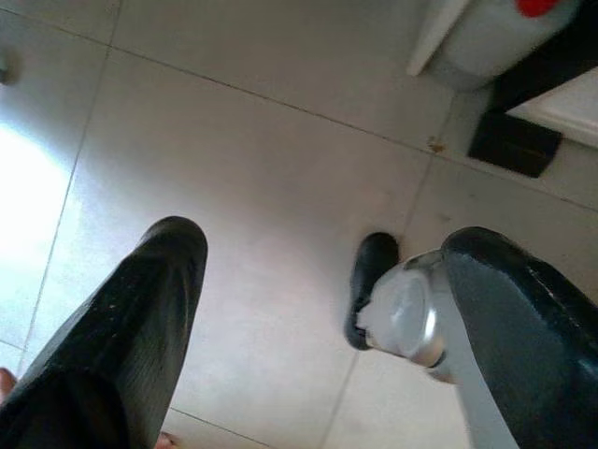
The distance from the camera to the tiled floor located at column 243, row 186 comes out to 616mm.
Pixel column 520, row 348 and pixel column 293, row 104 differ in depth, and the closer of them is pixel column 520, row 348.
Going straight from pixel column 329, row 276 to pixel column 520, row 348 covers 561mm.
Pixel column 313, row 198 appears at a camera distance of 614mm.
